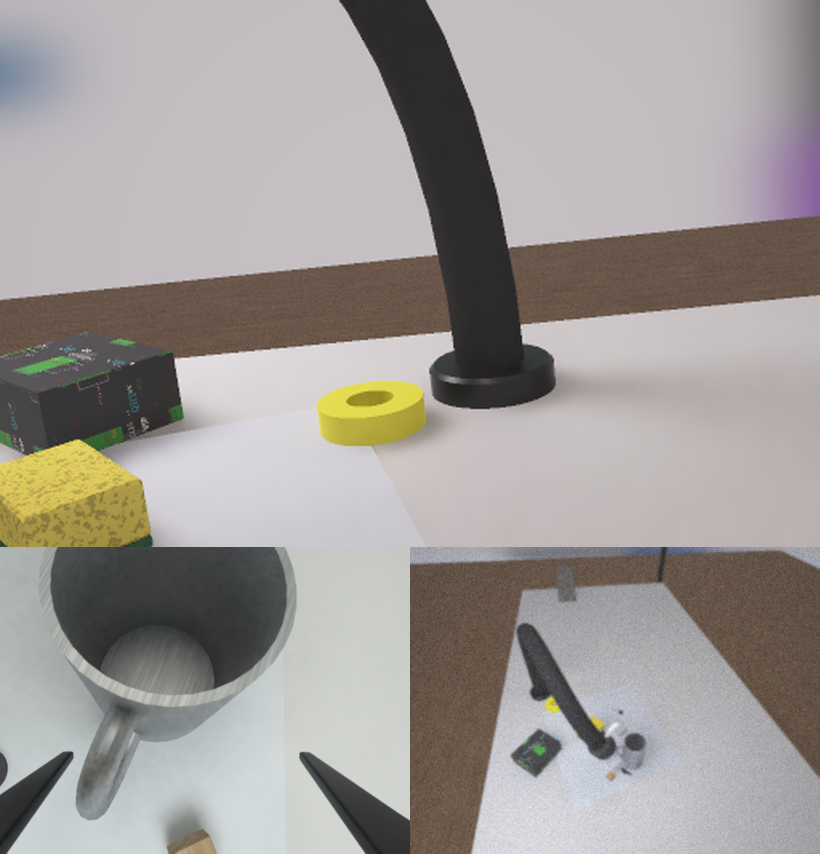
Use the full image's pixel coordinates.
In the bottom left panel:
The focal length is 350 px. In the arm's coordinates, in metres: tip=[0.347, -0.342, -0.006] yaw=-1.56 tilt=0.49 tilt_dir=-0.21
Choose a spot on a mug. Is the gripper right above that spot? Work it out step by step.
Mug: pixel (162, 615)
Going straight down, the gripper lands at: (177, 758)
Offset right in the image ≈ -0.011 m
Offset up in the image ≈ 0.078 m
Image right, in the arm's axes = (cos(yaw), sin(yaw)) = (cos(-1.56), sin(-1.56)) = (0.011, -1.000)
Image up, in the arm's axes = (-sin(yaw), cos(yaw)) = (1.000, 0.011)
Move = offset right * image right + offset up * image up = -0.011 * (0.011, -1.000) + 0.078 * (1.000, 0.011) = (0.078, 0.012) m
Target = tip + move = (0.347, -0.342) + (0.078, 0.012) = (0.425, -0.330) m
Length of the move = sqrt(0.078^2 + 0.012^2) = 0.079 m
Lined up (within 0.02 m)? 0.079 >= 0.02, so no
